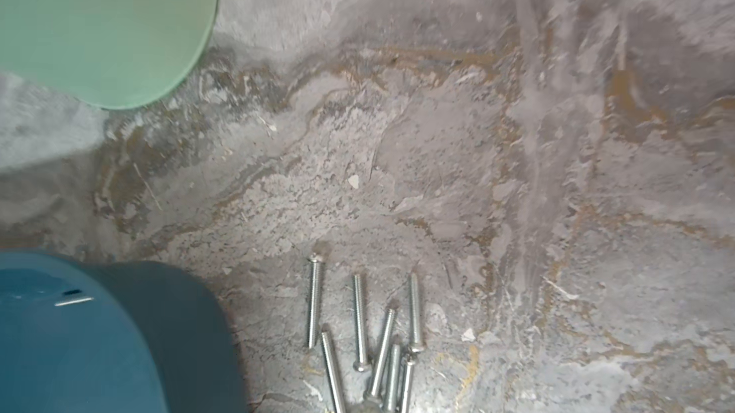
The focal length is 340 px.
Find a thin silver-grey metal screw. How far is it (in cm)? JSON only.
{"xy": [363, 364], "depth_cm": 16.3}
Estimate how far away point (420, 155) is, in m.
0.155
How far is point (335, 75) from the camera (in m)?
0.157
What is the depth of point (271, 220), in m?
0.165
